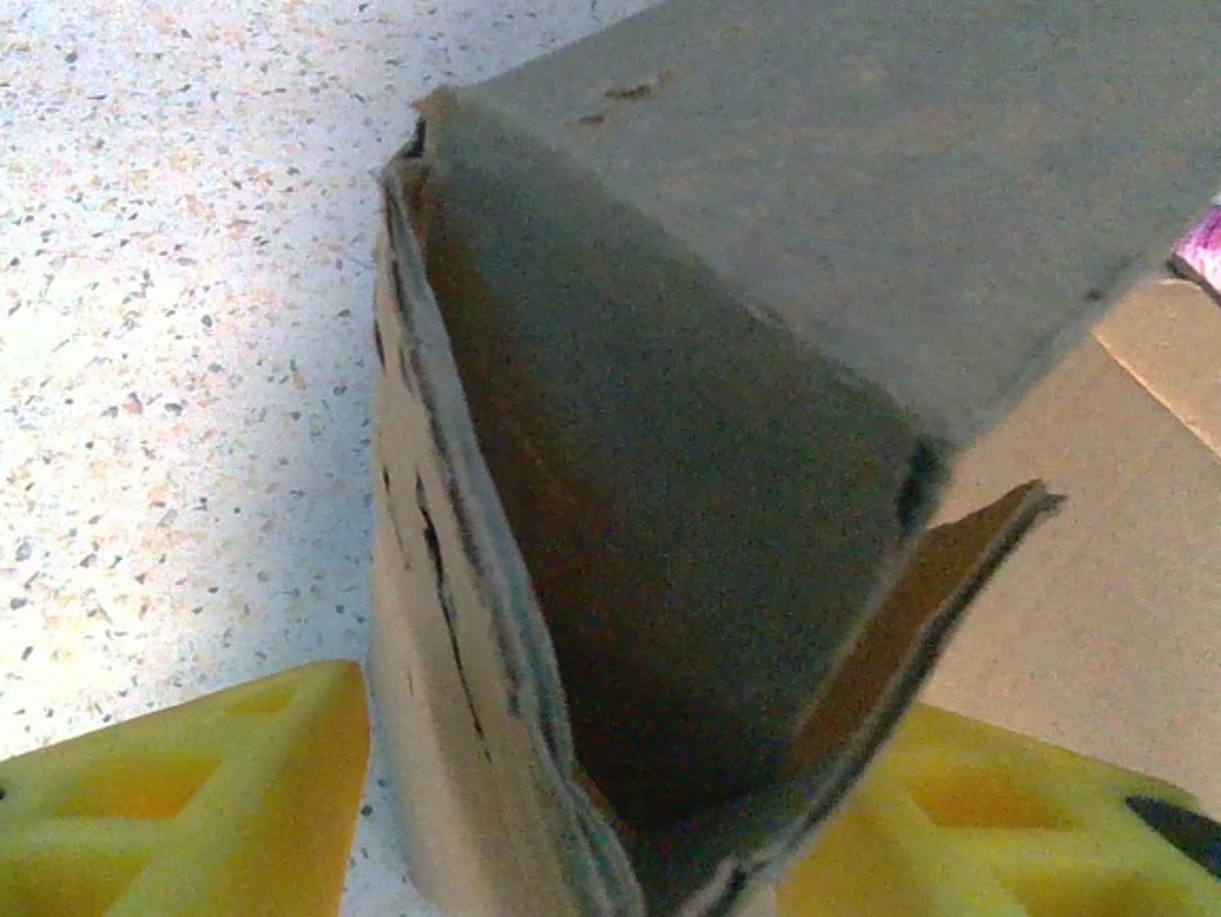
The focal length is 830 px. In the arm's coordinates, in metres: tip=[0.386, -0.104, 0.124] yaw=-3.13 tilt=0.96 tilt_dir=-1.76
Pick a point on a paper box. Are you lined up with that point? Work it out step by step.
Paper box: at (729, 263)
Where the gripper would land if it went straight down: (556, 710)
Gap right in the picture ≈ -0.005 m, ignoring height (the point only appears right of the landing spot because of the viewpoint)
Gap up in the picture ≈ 0.020 m
Picture right, in the arm's axes = (cos(yaw), sin(yaw)) = (cos(-3.13), sin(-3.13)) = (-1.000, -0.012)
Picture up, in the arm's axes = (-sin(yaw), cos(yaw)) = (0.012, -1.000)
Move = gap right · picture right + gap up · picture up = -0.005 · (-1.000, -0.012) + 0.020 · (0.012, -1.000) = (0.005, -0.020) m
Goal = tip + move = (0.386, -0.104) + (0.005, -0.020) = (0.391, -0.124) m
Distance to move = √(0.005² + (-0.020)²) = 0.021 m
Lined up (within 0.02 m)? 0.021 ≥ 0.02, so no
